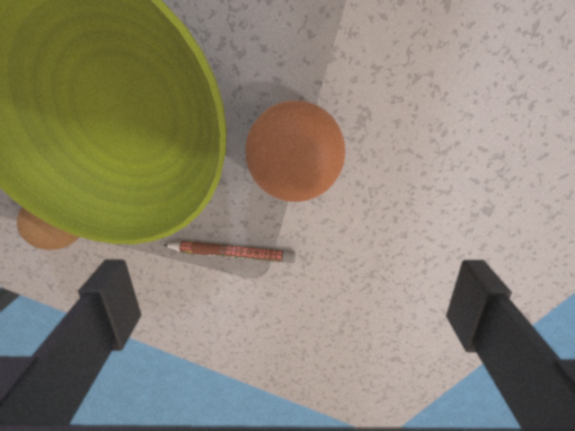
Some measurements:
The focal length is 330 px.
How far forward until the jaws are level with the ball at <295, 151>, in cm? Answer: 7.5 centimeters ahead.
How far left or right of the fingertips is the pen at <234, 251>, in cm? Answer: Roughly 4.4 centimeters left.
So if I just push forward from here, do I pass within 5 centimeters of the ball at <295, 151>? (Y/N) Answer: Y
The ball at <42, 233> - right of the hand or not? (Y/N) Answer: N
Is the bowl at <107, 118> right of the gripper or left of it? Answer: Left, I think.
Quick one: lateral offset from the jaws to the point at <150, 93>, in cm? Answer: I'd say 8.8 centimeters left.
